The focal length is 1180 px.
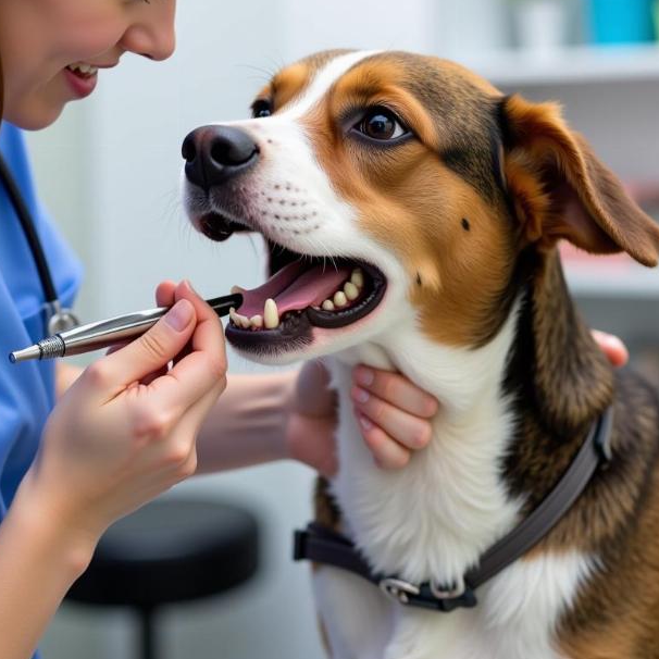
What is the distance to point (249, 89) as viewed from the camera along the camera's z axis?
2571 mm

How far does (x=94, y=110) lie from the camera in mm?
2782

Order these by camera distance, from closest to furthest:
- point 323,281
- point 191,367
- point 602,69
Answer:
point 191,367, point 323,281, point 602,69

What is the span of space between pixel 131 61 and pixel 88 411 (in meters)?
1.94

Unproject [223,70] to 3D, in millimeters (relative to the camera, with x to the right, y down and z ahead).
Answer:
(-235, -574, 2605)

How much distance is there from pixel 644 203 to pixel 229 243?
0.92 m

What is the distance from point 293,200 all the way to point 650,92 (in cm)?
184

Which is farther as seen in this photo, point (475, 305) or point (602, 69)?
point (602, 69)

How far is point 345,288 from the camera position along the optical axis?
1075 millimetres

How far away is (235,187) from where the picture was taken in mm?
1002

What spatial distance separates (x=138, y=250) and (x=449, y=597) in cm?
184

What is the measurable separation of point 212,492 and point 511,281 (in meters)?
1.96

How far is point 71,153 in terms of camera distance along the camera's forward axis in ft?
9.18

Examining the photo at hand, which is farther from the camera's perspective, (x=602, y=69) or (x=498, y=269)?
(x=602, y=69)

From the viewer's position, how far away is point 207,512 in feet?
8.66

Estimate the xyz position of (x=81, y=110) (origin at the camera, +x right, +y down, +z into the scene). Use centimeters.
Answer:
(-59, -52, 281)

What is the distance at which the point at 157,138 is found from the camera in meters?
2.68

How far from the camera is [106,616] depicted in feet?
10.2

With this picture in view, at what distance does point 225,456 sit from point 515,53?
169cm

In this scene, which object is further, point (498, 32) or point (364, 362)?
point (498, 32)

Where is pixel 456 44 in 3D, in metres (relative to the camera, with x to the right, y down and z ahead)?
(0.28, -0.62, 2.56)

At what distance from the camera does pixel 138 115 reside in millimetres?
2727

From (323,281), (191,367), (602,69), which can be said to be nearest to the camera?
(191,367)
